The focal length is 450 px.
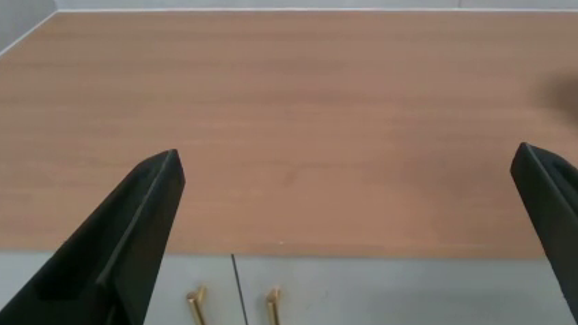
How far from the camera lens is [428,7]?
2.897 feet

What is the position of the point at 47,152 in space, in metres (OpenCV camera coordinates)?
(-0.287, -0.012, 0.546)

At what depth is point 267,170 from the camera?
499 mm

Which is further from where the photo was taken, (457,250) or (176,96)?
(176,96)

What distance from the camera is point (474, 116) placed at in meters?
0.569

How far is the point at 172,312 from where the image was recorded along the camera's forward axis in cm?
51.8

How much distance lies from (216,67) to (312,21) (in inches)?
9.77

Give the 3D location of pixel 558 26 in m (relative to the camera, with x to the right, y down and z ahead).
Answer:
(0.508, -0.257, 0.808)

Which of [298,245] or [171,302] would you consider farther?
[171,302]

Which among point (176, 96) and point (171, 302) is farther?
point (176, 96)

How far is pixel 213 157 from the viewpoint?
520 mm

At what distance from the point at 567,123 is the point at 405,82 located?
223 millimetres

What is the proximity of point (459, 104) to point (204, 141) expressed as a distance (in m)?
0.343

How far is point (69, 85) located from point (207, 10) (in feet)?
1.131

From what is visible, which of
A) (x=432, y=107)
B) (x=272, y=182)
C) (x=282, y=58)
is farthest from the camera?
(x=282, y=58)

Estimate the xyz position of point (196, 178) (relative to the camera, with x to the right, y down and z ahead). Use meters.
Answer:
(-0.100, 0.018, 0.489)

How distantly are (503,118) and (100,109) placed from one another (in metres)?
0.536

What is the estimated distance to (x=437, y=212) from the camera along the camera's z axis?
1.420 ft

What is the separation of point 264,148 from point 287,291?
0.553 feet

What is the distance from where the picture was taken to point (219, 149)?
534 mm

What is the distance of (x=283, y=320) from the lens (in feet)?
1.707

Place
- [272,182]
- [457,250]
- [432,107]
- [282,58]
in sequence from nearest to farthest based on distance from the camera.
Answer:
[457,250]
[272,182]
[432,107]
[282,58]

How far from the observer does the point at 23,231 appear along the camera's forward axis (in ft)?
1.459
